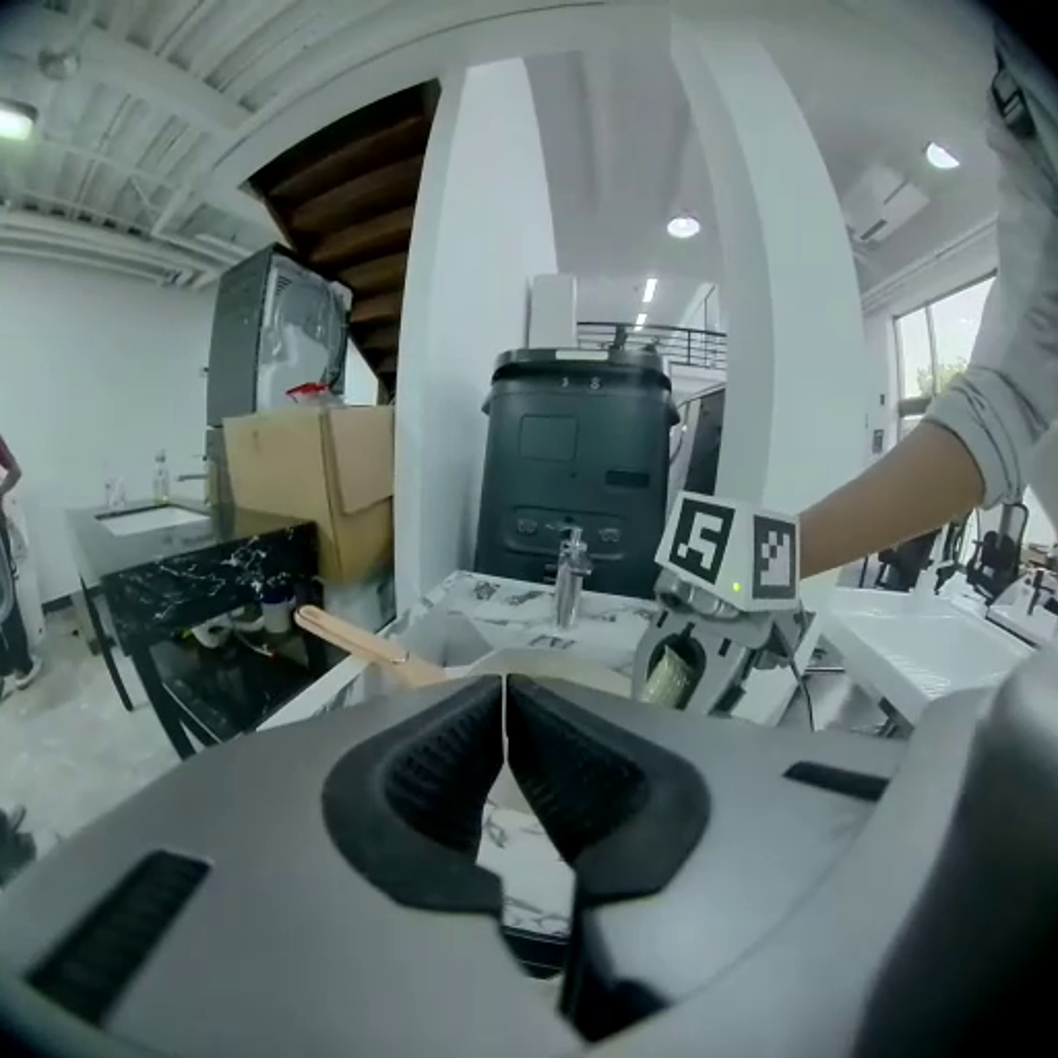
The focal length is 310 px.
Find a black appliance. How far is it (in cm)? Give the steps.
Location: (585, 478)
Opposite edges: (486, 450), (669, 469)
Span in pixels = sqrt((669 - 486)**2 + (469 - 450)**2) = 184 px
Physical span ~ 55.5 cm
Distance from the camera = focal length * physical span / span in pixels = 310 * 55.5 / 184 = 93.5 cm
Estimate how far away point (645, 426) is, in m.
0.826
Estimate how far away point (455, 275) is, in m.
0.891
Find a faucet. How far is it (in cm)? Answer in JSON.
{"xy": [573, 571], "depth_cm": 49.8}
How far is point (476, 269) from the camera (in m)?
1.028
